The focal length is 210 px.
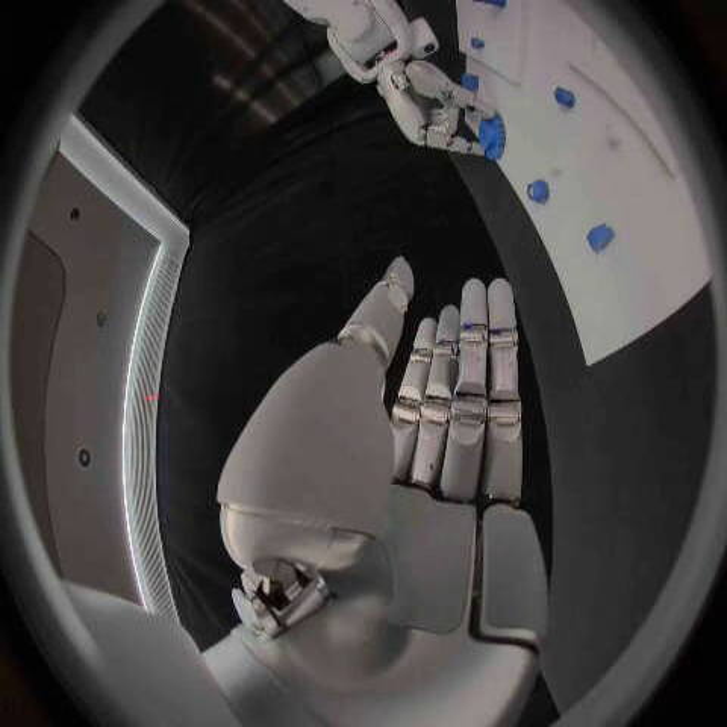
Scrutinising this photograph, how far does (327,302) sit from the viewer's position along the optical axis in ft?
2.198

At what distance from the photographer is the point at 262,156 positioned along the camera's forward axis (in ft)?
3.295

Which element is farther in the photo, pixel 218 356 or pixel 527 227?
pixel 218 356

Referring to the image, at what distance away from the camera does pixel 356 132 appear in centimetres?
90.5

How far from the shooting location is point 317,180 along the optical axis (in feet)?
2.868

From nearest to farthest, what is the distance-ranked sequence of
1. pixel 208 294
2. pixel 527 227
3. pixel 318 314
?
pixel 527 227 < pixel 318 314 < pixel 208 294

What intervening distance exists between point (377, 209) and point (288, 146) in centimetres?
95.4

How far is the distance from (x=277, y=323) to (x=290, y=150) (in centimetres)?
109.0

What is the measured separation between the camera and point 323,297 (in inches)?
26.77

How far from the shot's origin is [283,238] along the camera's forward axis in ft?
2.683

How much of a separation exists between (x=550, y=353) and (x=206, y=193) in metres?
1.774

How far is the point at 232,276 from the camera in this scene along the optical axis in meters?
0.841

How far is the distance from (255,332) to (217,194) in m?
1.057

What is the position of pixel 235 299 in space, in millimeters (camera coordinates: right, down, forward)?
(-590, -225, 796)

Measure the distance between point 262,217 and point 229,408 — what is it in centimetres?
79.5

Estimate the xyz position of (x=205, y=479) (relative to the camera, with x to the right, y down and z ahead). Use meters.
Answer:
(-0.647, 0.380, 0.615)

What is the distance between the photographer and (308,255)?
75.1 cm

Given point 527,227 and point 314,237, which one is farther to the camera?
point 314,237

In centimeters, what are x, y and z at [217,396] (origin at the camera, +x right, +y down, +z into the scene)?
(-60.9, 11.3, 70.1)

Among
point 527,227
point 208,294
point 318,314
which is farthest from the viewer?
point 208,294

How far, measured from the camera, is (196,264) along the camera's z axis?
97.7 cm

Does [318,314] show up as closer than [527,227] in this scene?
No

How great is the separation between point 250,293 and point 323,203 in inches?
17.85
